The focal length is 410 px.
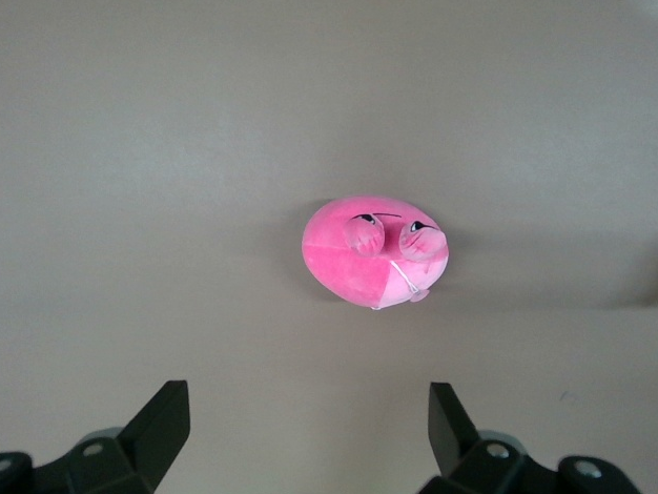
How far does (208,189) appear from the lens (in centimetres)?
60.3

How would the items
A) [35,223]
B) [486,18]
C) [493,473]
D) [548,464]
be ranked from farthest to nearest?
[548,464] > [35,223] > [486,18] > [493,473]

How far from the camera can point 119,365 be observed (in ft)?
2.095

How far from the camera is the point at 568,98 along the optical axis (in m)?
0.584

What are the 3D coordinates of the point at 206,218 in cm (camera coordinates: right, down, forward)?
(-18.2, -4.3, 60.8)

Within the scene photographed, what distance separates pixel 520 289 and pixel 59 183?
2.334ft

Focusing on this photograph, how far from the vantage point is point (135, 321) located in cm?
62.9

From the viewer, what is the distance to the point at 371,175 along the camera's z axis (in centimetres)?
60.0

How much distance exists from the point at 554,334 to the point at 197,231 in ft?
1.885

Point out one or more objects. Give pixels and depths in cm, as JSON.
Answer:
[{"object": "pink toy", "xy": [375, 252], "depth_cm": 42.9}]

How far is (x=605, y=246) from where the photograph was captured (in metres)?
0.611

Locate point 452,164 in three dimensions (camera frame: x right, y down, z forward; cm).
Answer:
(18.2, -12.1, 59.7)

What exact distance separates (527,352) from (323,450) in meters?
0.363

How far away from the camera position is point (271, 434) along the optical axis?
0.654 metres

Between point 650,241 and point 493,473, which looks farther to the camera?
point 650,241

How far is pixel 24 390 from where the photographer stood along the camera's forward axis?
2.114 ft

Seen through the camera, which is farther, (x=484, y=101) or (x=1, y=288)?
(x=1, y=288)

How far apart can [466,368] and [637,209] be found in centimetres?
35.3
